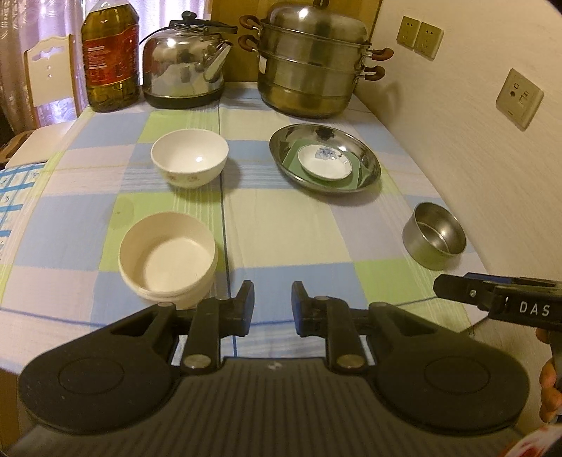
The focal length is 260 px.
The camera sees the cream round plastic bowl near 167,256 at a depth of 33cm.
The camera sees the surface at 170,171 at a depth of 35cm.
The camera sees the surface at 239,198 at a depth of 42cm.
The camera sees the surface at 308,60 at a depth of 51cm.
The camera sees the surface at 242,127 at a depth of 56cm.
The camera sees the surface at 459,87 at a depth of 41cm.
